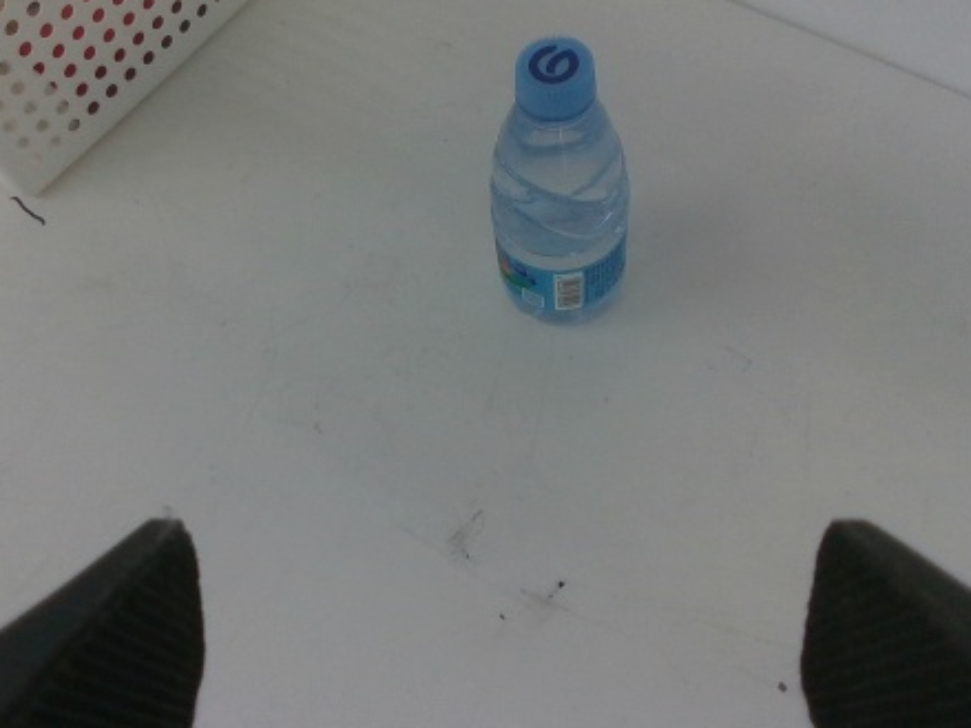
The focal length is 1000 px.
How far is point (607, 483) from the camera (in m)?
0.484
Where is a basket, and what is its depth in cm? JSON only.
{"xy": [43, 49], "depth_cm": 54.4}
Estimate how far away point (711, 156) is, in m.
0.575
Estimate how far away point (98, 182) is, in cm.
61.1
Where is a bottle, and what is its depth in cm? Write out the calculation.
Position in the image: (560, 186)
Edge pixels: (492, 180), (627, 180)
Size in the image = 627 - 492 = 135 px
Physical size ≈ 6.0 cm
Distance = focal length · physical size / size in the image = 1000 · 6.0 / 135 = 44.4 cm
